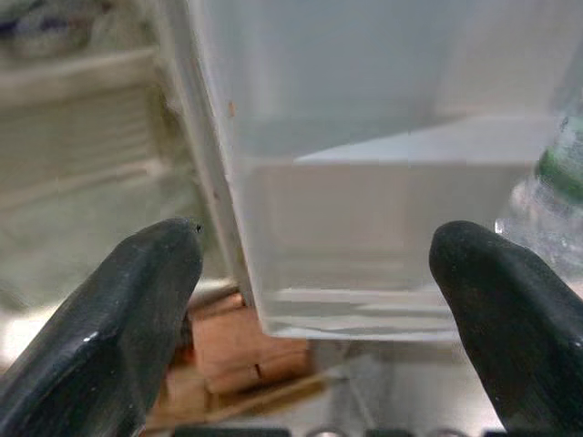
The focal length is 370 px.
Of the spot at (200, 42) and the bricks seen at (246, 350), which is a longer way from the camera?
bricks seen at (246, 350)
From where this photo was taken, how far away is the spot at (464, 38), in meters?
0.308
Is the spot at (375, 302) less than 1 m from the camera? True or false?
True.
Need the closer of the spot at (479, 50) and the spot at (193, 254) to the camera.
spot at (193, 254)
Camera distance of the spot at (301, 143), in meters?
0.363
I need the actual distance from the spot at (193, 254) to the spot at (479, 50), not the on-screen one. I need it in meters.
0.325
